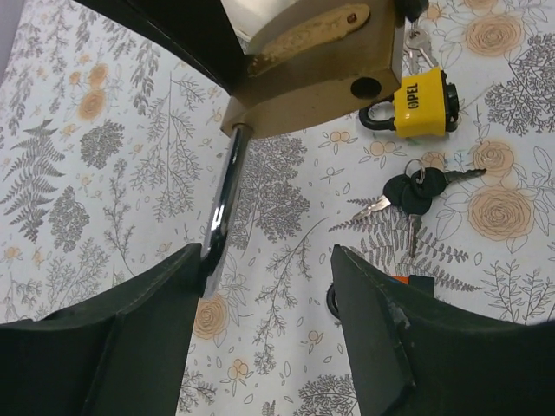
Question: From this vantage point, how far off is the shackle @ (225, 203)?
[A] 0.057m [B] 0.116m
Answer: [B] 0.116m

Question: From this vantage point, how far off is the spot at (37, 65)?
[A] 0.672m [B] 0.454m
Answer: [B] 0.454m

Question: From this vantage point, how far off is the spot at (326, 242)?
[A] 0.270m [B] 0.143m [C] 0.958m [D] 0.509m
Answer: [A] 0.270m

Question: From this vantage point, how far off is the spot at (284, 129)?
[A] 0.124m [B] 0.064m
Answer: [A] 0.124m

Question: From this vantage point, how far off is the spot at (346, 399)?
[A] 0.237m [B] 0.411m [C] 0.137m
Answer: [A] 0.237m

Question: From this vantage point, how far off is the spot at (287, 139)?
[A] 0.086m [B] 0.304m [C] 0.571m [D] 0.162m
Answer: [B] 0.304m

